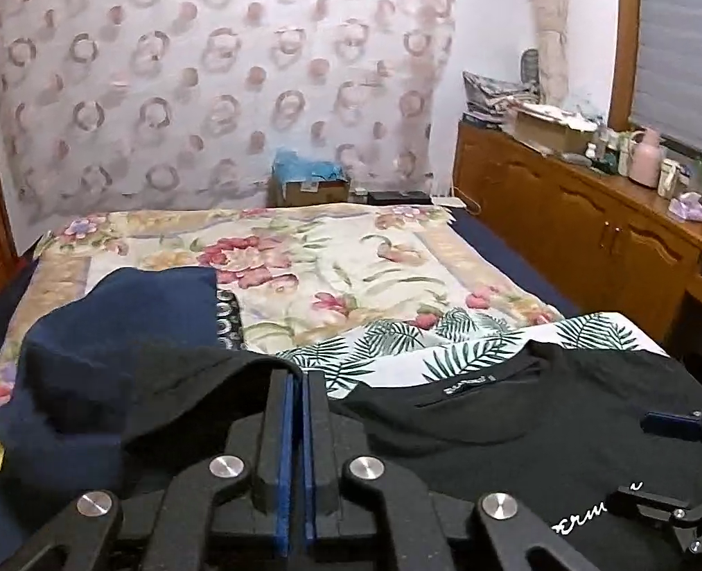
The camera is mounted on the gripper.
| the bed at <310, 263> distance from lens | 1.11 meters |
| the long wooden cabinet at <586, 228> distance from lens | 1.45 meters |
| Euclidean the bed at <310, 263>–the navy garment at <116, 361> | 0.90 meters |
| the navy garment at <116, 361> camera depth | 0.21 meters |
